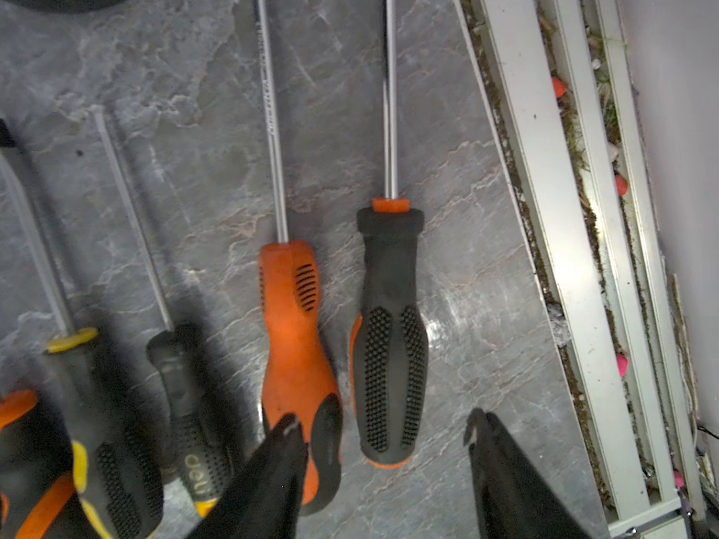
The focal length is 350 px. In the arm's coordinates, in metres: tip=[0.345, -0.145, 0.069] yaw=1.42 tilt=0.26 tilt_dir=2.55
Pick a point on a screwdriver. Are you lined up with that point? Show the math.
Screwdriver: pixel (389, 338)
Where the gripper would land: (376, 372)
Error right in the image ≈ 0.005 m
Error up in the image ≈ 0.011 m
Image right, in the arm's axes = (cos(yaw), sin(yaw)) = (cos(1.42), sin(1.42)) = (0.150, 0.989)
Image up, in the arm's axes = (-sin(yaw), cos(yaw)) = (-0.989, 0.150)
Move = error right × image right + error up × image up = 0.005 × (0.150, 0.989) + 0.011 × (-0.989, 0.150) = (-0.010, 0.007) m
Goal = tip + move = (0.345, -0.145) + (-0.010, 0.007) = (0.335, -0.138) m
Length of the move = √((-0.010)² + 0.007²) = 0.012 m
Lined up (within 0.02 m)? 0.012 < 0.02, so yes
